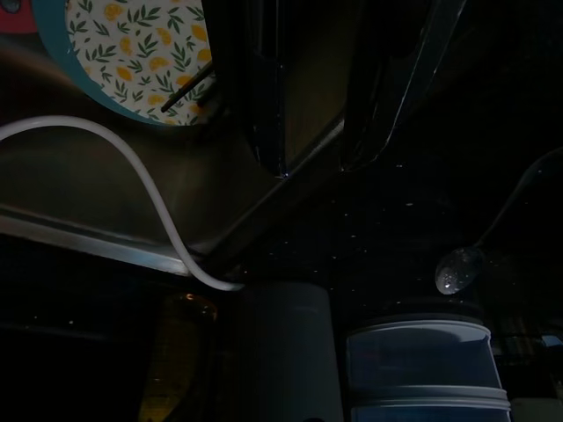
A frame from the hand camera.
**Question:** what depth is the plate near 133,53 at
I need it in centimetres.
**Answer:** Close to 37.8 centimetres.

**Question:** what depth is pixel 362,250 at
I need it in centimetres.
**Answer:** Close to 34.8 centimetres.

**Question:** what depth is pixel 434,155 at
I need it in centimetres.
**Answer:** Close to 23.3 centimetres.

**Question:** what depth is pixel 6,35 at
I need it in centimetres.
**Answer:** Close to 36.4 centimetres.

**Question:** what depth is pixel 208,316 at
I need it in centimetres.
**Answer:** Close to 46.9 centimetres.

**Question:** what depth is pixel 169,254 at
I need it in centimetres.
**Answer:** Close to 41.6 centimetres.

